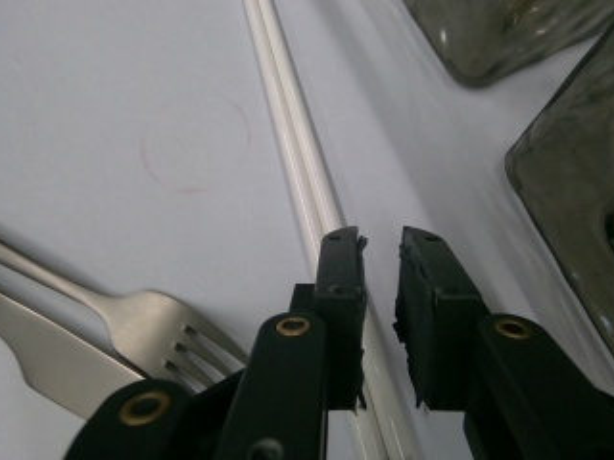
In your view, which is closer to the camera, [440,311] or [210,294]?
[440,311]

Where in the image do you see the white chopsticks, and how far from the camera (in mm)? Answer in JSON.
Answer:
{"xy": [302, 152], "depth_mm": 145}

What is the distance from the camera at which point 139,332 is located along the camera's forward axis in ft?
0.44

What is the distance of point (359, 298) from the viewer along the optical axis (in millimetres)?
73

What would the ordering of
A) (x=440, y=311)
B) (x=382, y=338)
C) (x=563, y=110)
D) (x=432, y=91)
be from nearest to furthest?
(x=440, y=311) < (x=563, y=110) < (x=382, y=338) < (x=432, y=91)

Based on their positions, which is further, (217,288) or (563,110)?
(217,288)

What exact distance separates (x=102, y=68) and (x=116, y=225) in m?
0.06

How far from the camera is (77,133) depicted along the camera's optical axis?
0.15m

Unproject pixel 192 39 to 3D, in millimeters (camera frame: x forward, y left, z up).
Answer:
(162, 43, 73)

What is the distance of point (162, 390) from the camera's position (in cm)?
6.2

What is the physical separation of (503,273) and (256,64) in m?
0.11

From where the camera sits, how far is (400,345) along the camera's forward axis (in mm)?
126

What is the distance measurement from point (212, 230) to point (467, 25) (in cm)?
10.4

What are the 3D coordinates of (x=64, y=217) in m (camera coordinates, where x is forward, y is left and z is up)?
(0.147, 0.082, 0.004)

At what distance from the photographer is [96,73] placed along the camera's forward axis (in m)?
0.16

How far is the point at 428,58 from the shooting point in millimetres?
150

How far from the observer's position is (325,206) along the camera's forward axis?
13.9cm
